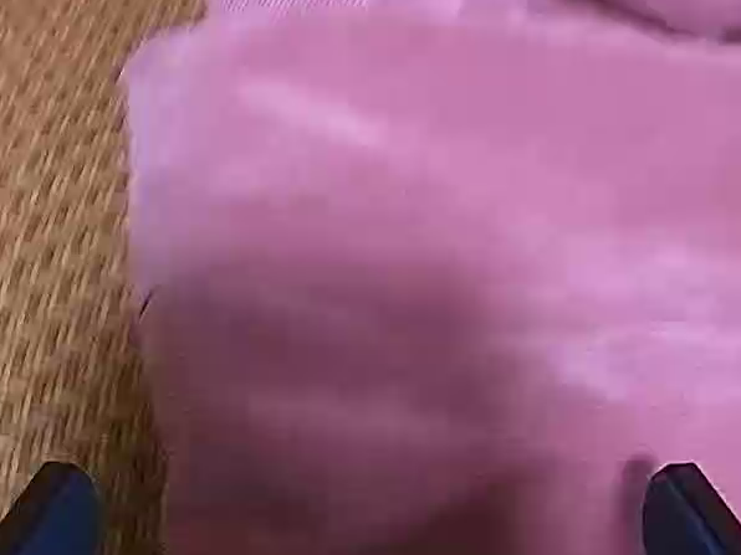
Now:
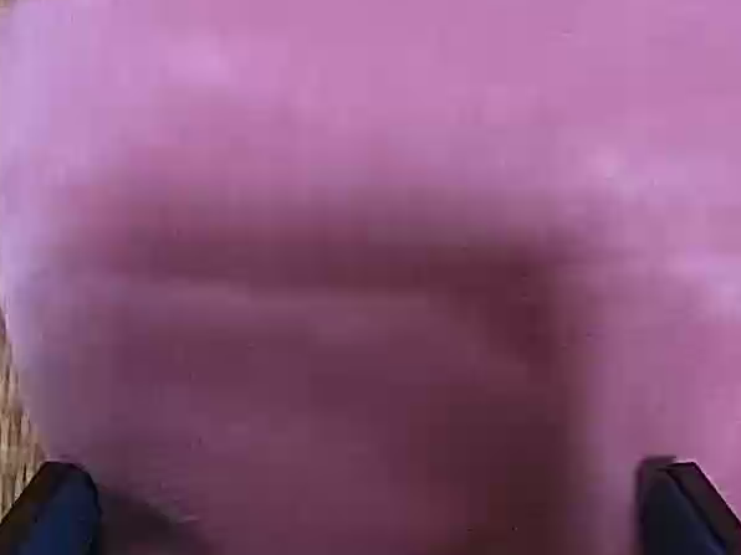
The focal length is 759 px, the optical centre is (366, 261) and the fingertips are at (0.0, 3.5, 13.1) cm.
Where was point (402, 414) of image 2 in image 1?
[482, 440]
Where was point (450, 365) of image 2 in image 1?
[518, 411]
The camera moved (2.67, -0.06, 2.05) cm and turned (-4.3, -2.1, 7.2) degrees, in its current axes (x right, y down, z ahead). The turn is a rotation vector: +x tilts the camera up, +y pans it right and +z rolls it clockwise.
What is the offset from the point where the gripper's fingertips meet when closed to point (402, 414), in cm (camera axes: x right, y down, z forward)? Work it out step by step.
Match in image 1: (482, 440)
Lens distortion: small
Corrected for the turn = (482, 440) rotated by (4.3, 2.1, -7.2) degrees = (527, 364)
Disparity in x = 527 − 402 = 125 px
Pixels from centre = 527 − 366 = 161 px
Depth = (focal length × move right − pixels from centre × move ahead) ÷ disparity = (759 × 2.67 − 161 × 2.05) ÷ 125 = (2026.53 − 330.05) ÷ 125 = 1696.48 ÷ 125 = 13.6 cm
Right of the camera = (x − centre x) × depth ÷ focal length = (402 − 366) × 13.6 ÷ 759 = 0.6 cm
Down from the camera = (y − centre y) × depth ÷ focal length = (414 − 261) × 13.6 ÷ 759 = 2.7 cm
From the fingertips = (right, down, depth) − fingertips = (0.6, 2.7, 13.6) − (0.0, 3.5, 13.1) = (0.6, -0.8, 0.5) cm
Is that point where the fingertips would close? maybe
